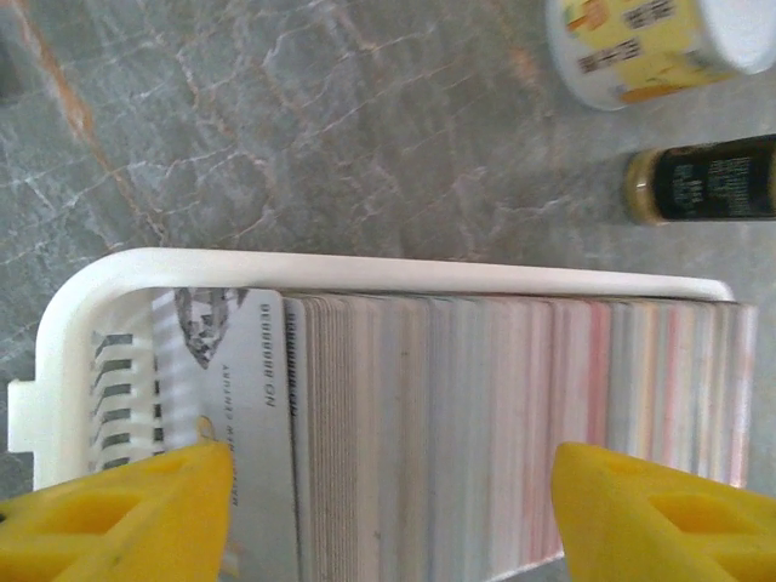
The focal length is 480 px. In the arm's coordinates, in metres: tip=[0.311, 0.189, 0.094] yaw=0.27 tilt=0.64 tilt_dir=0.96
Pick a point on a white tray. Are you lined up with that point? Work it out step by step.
White tray: at (365, 270)
Going straight down, the gripper lands at: (347, 429)
Offset right in the image ≈ 0.011 m
Offset up in the image ≈ 0.037 m
Image right, in the arm's axes = (cos(yaw), sin(yaw)) = (cos(0.27), sin(0.27)) = (0.964, 0.267)
Image up, in the arm's axes = (-sin(yaw), cos(yaw)) = (-0.267, 0.964)
Move = offset right * image right + offset up * image up = 0.011 * (0.964, 0.267) + 0.037 * (-0.267, 0.964) = (0.001, 0.039) m
New position = tip + move = (0.311, 0.189) + (0.001, 0.039) = (0.312, 0.228) m
Distance to move = sqrt(0.001^2 + 0.039^2) = 0.039 m
Lined up (within 0.02 m)? 0.039 >= 0.02, so no
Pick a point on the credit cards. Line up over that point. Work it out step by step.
Credit cards: at (485, 424)
Going straight down, the gripper lands at: (347, 429)
Offset right in the image ≈ 0.042 m
Offset up in the image ≈ -0.006 m
Image right, in the arm's axes = (cos(yaw), sin(yaw)) = (cos(0.27), sin(0.27)) = (0.964, 0.267)
Image up, in the arm's axes = (-sin(yaw), cos(yaw)) = (-0.267, 0.964)
Move = offset right * image right + offset up * image up = 0.042 * (0.964, 0.267) + (-0.006) * (-0.267, 0.964) = (0.042, 0.005) m
New position = tip + move = (0.311, 0.189) + (0.042, 0.005) = (0.353, 0.194) m
Distance to move = sqrt(0.042^2 + 0.005^2) = 0.042 m
Lined up before moving (within 0.02 m)? 0.042 >= 0.02, so no
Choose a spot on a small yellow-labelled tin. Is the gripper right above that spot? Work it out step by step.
Small yellow-labelled tin: at (643, 41)
Going straight down, the gripper lands at: (347, 429)
Offset right in the image ≈ 0.130 m
Offset up in the image ≈ 0.123 m
Image right, in the arm's axes = (cos(yaw), sin(yaw)) = (cos(0.27), sin(0.27)) = (0.964, 0.267)
Image up, in the arm's axes = (-sin(yaw), cos(yaw)) = (-0.267, 0.964)
Move = offset right * image right + offset up * image up = 0.130 * (0.964, 0.267) + 0.123 * (-0.267, 0.964) = (0.092, 0.153) m
New position = tip + move = (0.311, 0.189) + (0.092, 0.153) = (0.403, 0.342) m
Distance to move = sqrt(0.092^2 + 0.153^2) = 0.179 m
Lined up (within 0.02 m)? 0.179 >= 0.02, so no
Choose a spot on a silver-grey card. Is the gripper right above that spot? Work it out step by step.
Silver-grey card: at (237, 401)
Going straight down, the gripper lands at: (347, 429)
Offset right in the image ≈ -0.022 m
Offset up in the image ≈ 0.006 m
Image right, in the arm's axes = (cos(yaw), sin(yaw)) = (cos(0.27), sin(0.27)) = (0.964, 0.267)
Image up, in the arm's axes = (-sin(yaw), cos(yaw)) = (-0.267, 0.964)
Move = offset right * image right + offset up * image up = -0.022 * (0.964, 0.267) + 0.006 * (-0.267, 0.964) = (-0.023, 0.000) m
New position = tip + move = (0.311, 0.189) + (-0.023, 0.000) = (0.288, 0.189) m
Distance to move = sqrt((-0.023)^2 + 0.000^2) = 0.023 m
Lined up (within 0.02 m)? 0.023 >= 0.02, so no
